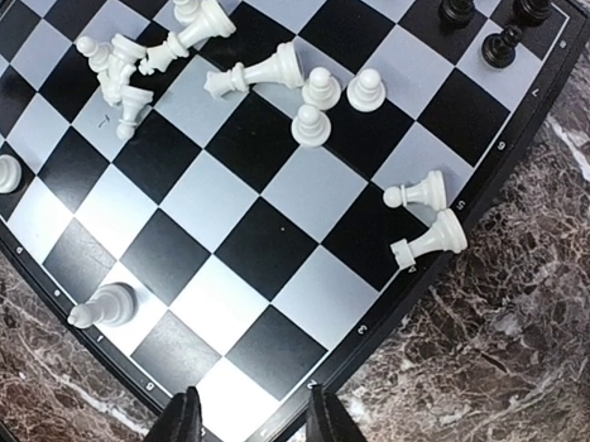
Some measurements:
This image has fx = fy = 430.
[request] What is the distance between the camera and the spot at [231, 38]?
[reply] Depth: 17.9 cm.
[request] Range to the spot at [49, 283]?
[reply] Depth: 18.5 cm.
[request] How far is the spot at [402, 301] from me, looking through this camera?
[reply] Maybe 17.2 cm.
